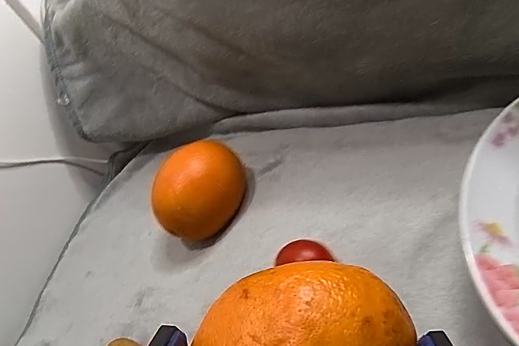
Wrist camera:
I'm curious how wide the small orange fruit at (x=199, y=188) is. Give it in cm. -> That'd be about 6.4 cm.
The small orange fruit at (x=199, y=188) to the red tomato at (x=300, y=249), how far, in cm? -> Estimated: 9.7 cm.
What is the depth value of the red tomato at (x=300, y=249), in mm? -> Close to 212 mm.
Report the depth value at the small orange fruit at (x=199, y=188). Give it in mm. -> It's about 271 mm away.
